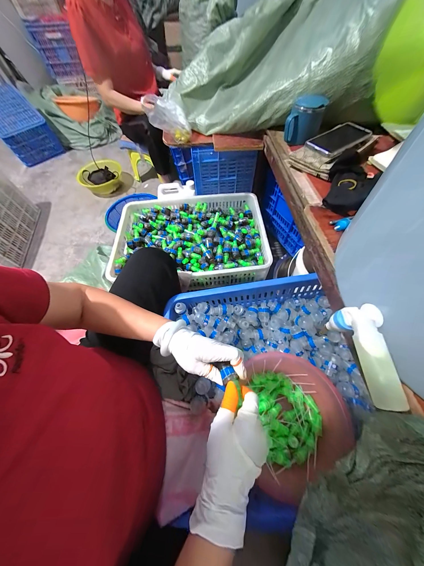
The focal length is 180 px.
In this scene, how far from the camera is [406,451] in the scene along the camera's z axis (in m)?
0.218

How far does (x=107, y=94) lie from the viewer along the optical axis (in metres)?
0.946

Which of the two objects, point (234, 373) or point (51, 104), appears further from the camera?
point (51, 104)

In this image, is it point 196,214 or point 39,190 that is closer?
point 196,214

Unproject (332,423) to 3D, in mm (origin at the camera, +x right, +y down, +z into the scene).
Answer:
(250, 292, 382)

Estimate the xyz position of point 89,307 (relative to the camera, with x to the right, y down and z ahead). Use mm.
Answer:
(-222, 45, 334)

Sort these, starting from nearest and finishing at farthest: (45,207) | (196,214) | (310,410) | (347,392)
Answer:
(310,410) < (347,392) < (196,214) < (45,207)

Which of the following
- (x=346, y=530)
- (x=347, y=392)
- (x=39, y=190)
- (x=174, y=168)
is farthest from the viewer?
(x=39, y=190)

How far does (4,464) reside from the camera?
0.138 m

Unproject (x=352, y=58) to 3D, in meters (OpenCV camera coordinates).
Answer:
(0.334, -0.532, 0.436)

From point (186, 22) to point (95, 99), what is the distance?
3.369 ft

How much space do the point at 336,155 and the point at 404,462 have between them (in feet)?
1.815

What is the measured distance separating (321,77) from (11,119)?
2328mm

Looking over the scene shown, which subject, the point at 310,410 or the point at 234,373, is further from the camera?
the point at 310,410

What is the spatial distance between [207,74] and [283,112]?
349mm

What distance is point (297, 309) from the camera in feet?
1.764

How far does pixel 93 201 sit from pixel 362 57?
1661 millimetres

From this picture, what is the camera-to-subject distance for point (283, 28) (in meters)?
0.571

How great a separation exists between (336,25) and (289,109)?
179mm

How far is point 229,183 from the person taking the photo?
2.754 ft

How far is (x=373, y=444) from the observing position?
237 mm

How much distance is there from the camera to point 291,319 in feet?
1.734

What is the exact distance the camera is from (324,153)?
42.7 cm
